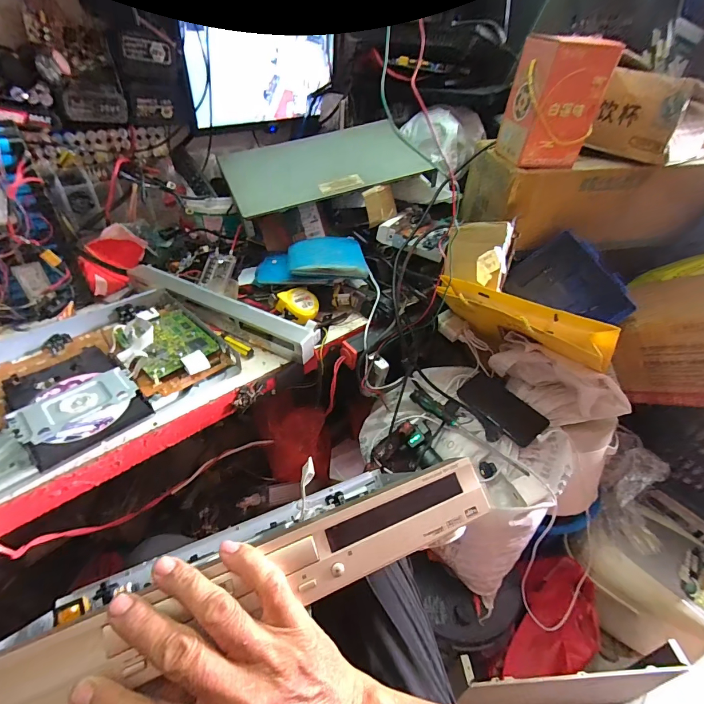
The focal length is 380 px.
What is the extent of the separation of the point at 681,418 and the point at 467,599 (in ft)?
2.024

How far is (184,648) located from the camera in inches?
8.40

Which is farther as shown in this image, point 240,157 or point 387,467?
point 240,157

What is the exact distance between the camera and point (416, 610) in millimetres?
468

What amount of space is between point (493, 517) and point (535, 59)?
753mm

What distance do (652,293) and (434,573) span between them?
74.2 cm

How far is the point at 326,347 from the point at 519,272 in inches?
19.10

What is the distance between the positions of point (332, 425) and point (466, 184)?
667mm

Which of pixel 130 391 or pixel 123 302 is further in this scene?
pixel 123 302

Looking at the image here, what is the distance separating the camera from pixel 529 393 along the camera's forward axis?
734 millimetres

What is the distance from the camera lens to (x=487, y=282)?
693 millimetres

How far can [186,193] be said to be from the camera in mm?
826

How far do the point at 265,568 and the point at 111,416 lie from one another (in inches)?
13.39

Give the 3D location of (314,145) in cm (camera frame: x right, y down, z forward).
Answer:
(-8.8, -48.4, 88.8)

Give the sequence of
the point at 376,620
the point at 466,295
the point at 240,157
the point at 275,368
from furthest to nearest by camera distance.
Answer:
1. the point at 240,157
2. the point at 466,295
3. the point at 275,368
4. the point at 376,620

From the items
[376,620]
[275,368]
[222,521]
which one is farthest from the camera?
[222,521]

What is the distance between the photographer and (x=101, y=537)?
722 mm

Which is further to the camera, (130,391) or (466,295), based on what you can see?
(466,295)

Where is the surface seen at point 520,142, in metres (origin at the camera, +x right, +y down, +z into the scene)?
(0.303, -0.377, 0.681)

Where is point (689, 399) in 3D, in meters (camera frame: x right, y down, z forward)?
(0.639, 0.091, 0.718)

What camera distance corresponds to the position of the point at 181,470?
80.6cm

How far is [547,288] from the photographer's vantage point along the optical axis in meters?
0.831

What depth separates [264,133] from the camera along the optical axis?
0.963 m
